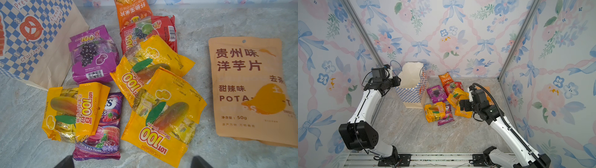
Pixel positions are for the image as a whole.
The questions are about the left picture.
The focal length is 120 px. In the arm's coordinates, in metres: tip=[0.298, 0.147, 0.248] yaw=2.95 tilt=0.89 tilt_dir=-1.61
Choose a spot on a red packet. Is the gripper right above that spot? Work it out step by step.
Red packet: pixel (149, 29)
Where the gripper would land: (151, 155)
Error right in the picture ≈ 0.007 m
Error up in the picture ≈ 0.311 m
Picture right, in the arm's axes = (cos(yaw), sin(yaw)) = (cos(2.95), sin(2.95)) = (-0.982, 0.190)
Picture up, in the arm's axes = (-sin(yaw), cos(yaw)) = (-0.190, -0.982)
Move = error right × picture right + error up × picture up = 0.007 × (-0.982, 0.190) + 0.311 × (-0.190, -0.982) = (-0.066, -0.304) m
Target = tip + move = (0.298, 0.147) + (-0.066, -0.304) = (0.232, -0.157) m
Distance to move = √((-0.066)² + (-0.304)²) = 0.311 m
Lined up (within 0.02 m)? 0.311 ≥ 0.02, so no
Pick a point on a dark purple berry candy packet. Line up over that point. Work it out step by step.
Dark purple berry candy packet: pixel (103, 134)
Where the gripper would land: (151, 155)
Error right in the picture ≈ -0.122 m
Error up in the picture ≈ 0.042 m
Picture right, in the arm's axes = (cos(yaw), sin(yaw)) = (cos(2.95), sin(2.95)) = (-0.982, 0.190)
Picture up, in the arm's axes = (-sin(yaw), cos(yaw)) = (-0.190, -0.982)
Move = error right × picture right + error up × picture up = -0.122 × (-0.982, 0.190) + 0.042 × (-0.190, -0.982) = (0.112, -0.064) m
Target = tip + move = (0.298, 0.147) + (0.112, -0.064) = (0.410, 0.083) m
Distance to move = √(0.112² + (-0.064)²) = 0.129 m
Lined up already (within 0.02 m)? 0.129 ≥ 0.02, so no
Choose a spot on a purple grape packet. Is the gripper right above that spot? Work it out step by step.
Purple grape packet: pixel (93, 57)
Where the gripper would land: (151, 155)
Error right in the picture ≈ -0.160 m
Error up in the picture ≈ 0.241 m
Picture right, in the arm's axes = (cos(yaw), sin(yaw)) = (cos(2.95), sin(2.95)) = (-0.982, 0.190)
Picture up, in the arm's axes = (-sin(yaw), cos(yaw)) = (-0.190, -0.982)
Move = error right × picture right + error up × picture up = -0.160 × (-0.982, 0.190) + 0.241 × (-0.190, -0.982) = (0.111, -0.267) m
Target = tip + move = (0.298, 0.147) + (0.111, -0.267) = (0.409, -0.120) m
Distance to move = √(0.111² + (-0.267)²) = 0.289 m
Lined up (within 0.02 m)? 0.289 ≥ 0.02, so no
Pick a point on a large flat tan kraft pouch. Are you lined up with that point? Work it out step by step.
Large flat tan kraft pouch: pixel (249, 88)
Where the gripper would land: (151, 155)
Error right in the picture ≈ 0.225 m
Error up in the picture ≈ 0.131 m
Picture right, in the arm's axes = (cos(yaw), sin(yaw)) = (cos(2.95), sin(2.95)) = (-0.982, 0.190)
Picture up, in the arm's axes = (-sin(yaw), cos(yaw)) = (-0.190, -0.982)
Move = error right × picture right + error up × picture up = 0.225 × (-0.982, 0.190) + 0.131 × (-0.190, -0.982) = (-0.246, -0.086) m
Target = tip + move = (0.298, 0.147) + (-0.246, -0.086) = (0.052, 0.061) m
Distance to move = √((-0.246)² + (-0.086)²) = 0.261 m
Lined up (within 0.02 m)? 0.261 ≥ 0.02, so no
